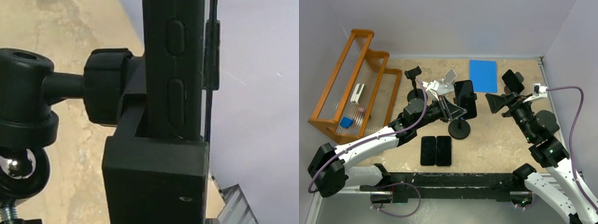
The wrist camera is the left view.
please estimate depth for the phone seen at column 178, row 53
8.5 cm
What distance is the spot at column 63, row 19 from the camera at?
56.4 cm
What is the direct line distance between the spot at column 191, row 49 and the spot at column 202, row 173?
2.7 cm
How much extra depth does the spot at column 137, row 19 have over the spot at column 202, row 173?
63.9 cm
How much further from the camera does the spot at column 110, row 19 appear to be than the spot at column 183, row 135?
55.9 cm
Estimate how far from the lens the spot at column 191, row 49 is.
8.5 cm
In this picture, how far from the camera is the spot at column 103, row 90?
14.2 cm
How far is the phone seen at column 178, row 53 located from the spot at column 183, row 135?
1.9 cm
